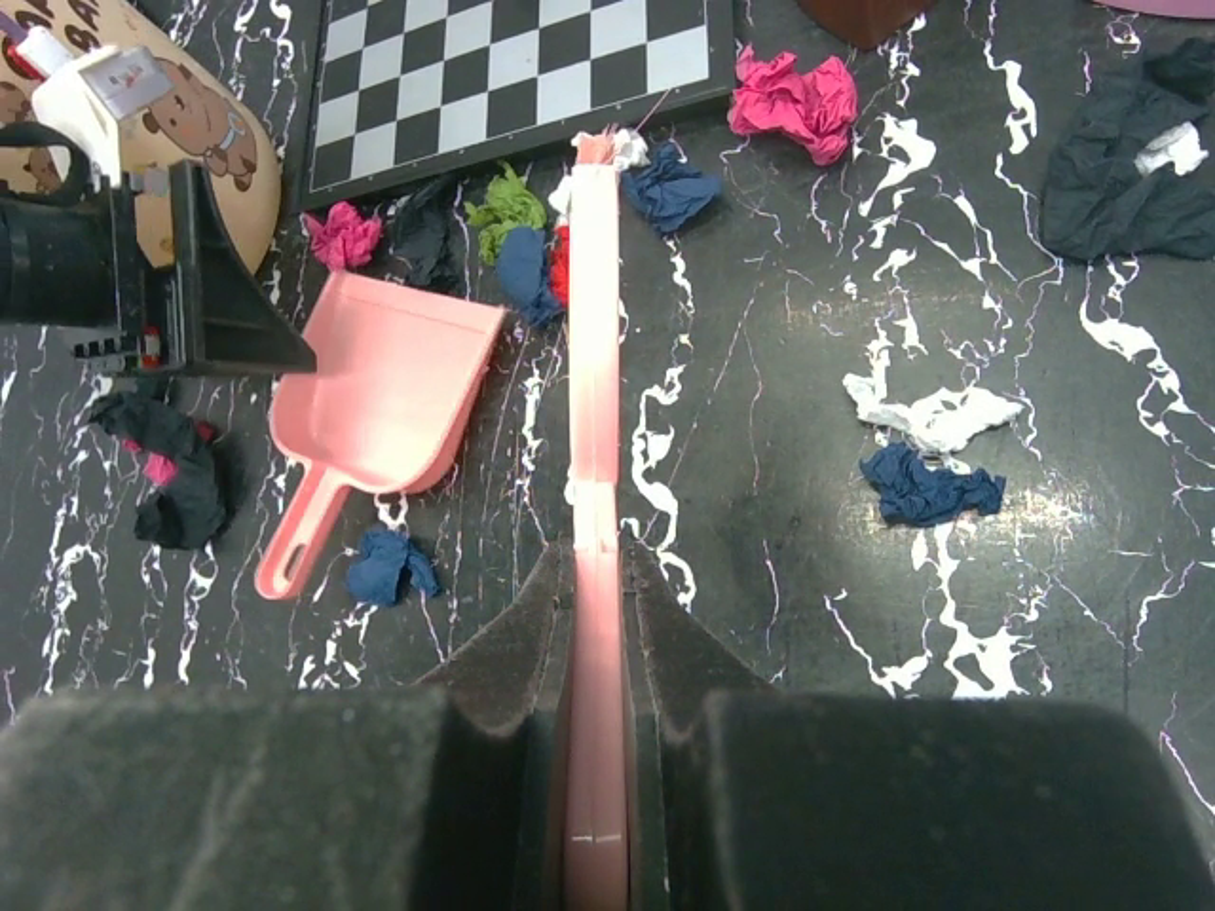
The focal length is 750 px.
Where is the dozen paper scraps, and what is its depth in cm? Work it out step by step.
Pixel: (796, 97)
Opposite edges: (733, 95), (856, 115)
Size in the image = sqrt((856 - 733)^2 + (115 - 95)^2) = 125 px
Real size: about 6.5 cm
Depth = focal length * real size / size in the image = 750 * 6.5 / 125 = 39.0 cm
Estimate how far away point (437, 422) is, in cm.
44.4
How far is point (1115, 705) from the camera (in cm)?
29.5
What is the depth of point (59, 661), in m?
0.539
